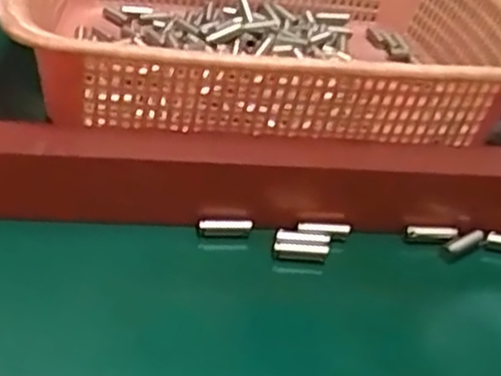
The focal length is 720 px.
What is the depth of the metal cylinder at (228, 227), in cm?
33.9
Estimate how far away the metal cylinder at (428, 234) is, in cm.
35.1
